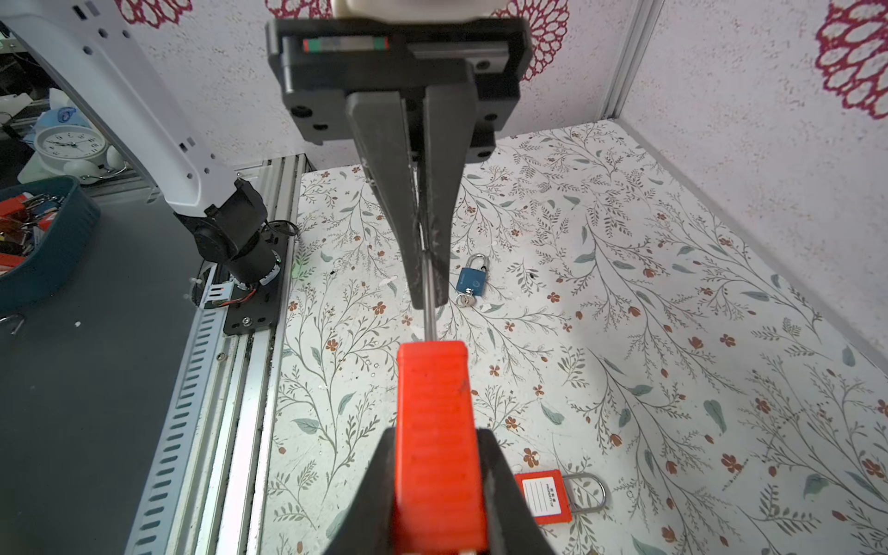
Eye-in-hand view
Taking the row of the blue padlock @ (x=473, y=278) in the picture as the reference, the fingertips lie below it.
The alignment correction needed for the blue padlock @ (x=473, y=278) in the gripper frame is 5.1 cm right and 12.8 cm down.
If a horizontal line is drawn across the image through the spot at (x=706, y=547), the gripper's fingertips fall above it.
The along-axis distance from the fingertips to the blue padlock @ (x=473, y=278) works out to 33.6 cm.
